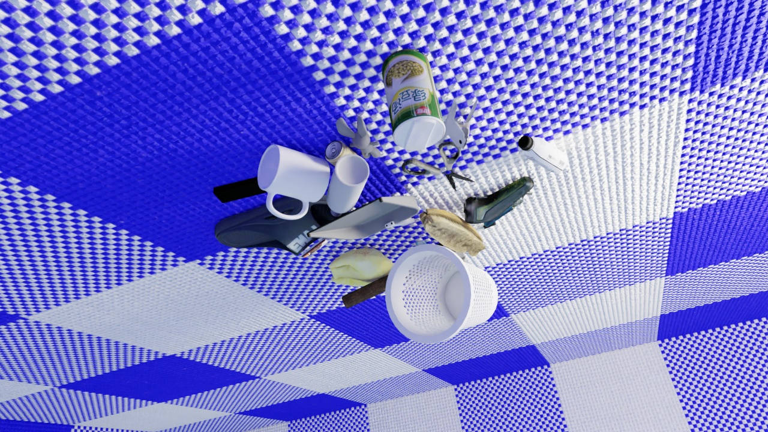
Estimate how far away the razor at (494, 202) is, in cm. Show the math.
Edges: (464, 211), (533, 185)
Physical size across the view ≈ 14.6 cm
Size in pixels = sqrt((533 - 464)^2 + (211 - 185)^2) = 74 px
Focal length ≈ 550 px
Depth = focal length * physical size / size in pixels = 550 * 14.6 / 74 = 108.5 cm
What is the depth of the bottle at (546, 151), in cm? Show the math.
Edges: (519, 138), (568, 168)
Physical size across the view ≈ 9.9 cm
Size in pixels = sqrt((568 - 519)^2 + (168 - 138)^2) = 57 px
Depth = focal length * physical size / size in pixels = 550 * 9.9 / 57 = 95.5 cm
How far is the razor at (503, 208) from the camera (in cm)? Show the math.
Edges: (481, 222), (526, 185)
Physical size across the view ≈ 12.1 cm
Size in pixels = sqrt((526 - 481)^2 + (222 - 185)^2) = 58 px
Depth = focal length * physical size / size in pixels = 550 * 12.1 / 58 = 114.7 cm
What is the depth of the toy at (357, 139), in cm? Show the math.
Edges: (340, 117), (367, 158)
Physical size across the view ≈ 7.7 cm
Size in pixels = sqrt((367 - 340)^2 + (158 - 117)^2) = 49 px
Depth = focal length * physical size / size in pixels = 550 * 7.7 / 49 = 86.4 cm
